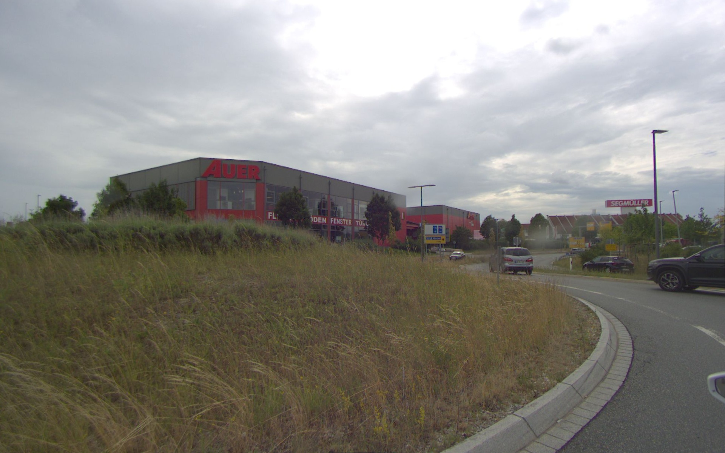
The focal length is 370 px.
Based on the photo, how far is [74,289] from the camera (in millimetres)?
5099

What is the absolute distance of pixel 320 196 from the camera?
57.4m

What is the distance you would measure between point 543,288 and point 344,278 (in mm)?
4801

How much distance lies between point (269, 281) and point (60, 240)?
15.8ft

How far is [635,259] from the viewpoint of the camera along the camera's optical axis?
119ft

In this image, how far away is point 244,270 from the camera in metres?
6.93

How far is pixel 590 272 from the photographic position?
1952 cm

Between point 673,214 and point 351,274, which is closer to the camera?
point 351,274

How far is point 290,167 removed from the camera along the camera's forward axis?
51.8 metres

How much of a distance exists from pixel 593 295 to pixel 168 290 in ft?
33.3

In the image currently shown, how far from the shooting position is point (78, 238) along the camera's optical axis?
7.24 m

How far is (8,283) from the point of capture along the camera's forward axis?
476 centimetres

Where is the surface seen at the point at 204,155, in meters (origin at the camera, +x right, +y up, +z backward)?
(-19.56, 8.63, -45.32)

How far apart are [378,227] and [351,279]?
5433 centimetres

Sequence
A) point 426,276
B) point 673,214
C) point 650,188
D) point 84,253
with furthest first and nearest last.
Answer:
point 673,214 > point 650,188 > point 426,276 > point 84,253

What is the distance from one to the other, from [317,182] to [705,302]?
5091 centimetres

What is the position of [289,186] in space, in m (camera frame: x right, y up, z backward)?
(-8.90, 4.81, -43.81)

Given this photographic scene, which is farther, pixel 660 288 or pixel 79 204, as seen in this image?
pixel 79 204

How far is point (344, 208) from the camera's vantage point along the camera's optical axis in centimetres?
6301

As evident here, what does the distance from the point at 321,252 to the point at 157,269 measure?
5644mm

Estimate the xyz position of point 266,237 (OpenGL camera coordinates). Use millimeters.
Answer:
(-2709, -211, -10158)

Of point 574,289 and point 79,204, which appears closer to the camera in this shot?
point 574,289

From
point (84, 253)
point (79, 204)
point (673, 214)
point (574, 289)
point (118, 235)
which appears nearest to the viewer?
point (84, 253)
